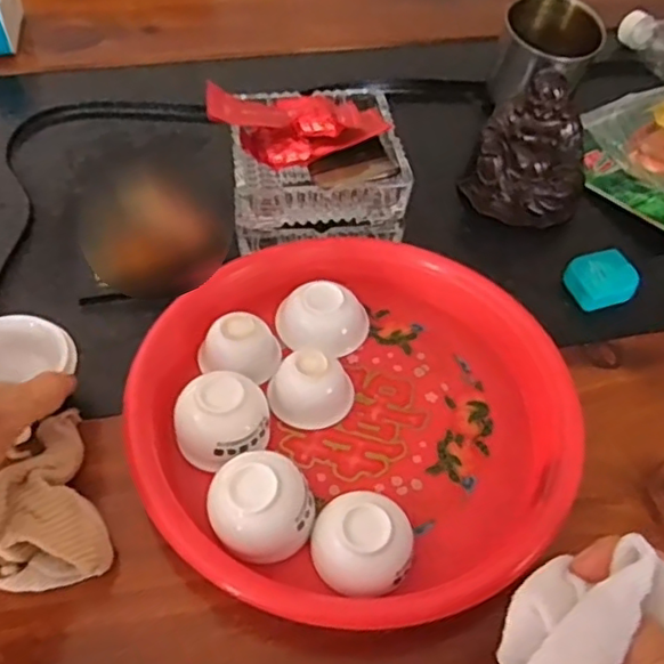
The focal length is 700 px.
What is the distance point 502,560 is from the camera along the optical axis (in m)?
0.35

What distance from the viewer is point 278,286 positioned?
47.0cm

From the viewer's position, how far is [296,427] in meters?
0.42

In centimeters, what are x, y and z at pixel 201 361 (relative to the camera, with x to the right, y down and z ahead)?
(-8.3, 1.8, 44.2)

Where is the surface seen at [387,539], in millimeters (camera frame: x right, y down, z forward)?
(28, 105, 353)

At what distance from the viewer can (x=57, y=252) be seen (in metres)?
0.52

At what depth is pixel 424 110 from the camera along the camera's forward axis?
667 mm

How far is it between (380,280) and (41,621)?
0.29m

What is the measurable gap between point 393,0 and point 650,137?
335mm

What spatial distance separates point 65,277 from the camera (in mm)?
501

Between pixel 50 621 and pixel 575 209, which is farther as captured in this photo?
pixel 575 209

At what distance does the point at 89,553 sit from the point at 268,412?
123 millimetres

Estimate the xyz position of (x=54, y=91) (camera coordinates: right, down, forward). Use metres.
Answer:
(-0.252, -0.218, 0.634)

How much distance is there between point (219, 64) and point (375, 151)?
0.25 m

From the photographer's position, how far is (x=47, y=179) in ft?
1.85

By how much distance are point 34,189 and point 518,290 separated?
0.39 metres

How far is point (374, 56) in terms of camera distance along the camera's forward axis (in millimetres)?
700

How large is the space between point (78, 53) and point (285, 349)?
1.352ft

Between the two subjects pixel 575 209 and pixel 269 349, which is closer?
pixel 269 349

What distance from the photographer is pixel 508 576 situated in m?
0.34

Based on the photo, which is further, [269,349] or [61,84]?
[61,84]

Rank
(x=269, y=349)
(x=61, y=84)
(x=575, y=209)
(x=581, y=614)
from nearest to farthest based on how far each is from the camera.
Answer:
(x=581, y=614), (x=269, y=349), (x=575, y=209), (x=61, y=84)

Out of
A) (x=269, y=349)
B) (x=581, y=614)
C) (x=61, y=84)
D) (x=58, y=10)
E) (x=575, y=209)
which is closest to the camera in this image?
(x=581, y=614)
